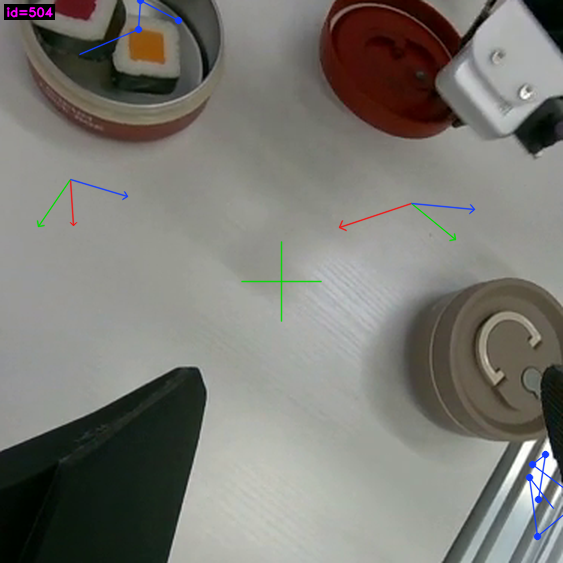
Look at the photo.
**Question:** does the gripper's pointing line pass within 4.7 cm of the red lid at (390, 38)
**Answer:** no

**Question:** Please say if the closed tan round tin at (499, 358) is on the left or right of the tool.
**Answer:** right

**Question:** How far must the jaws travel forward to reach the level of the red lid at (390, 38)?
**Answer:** 34.3 cm

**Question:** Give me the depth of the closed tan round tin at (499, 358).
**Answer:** 40.4 cm

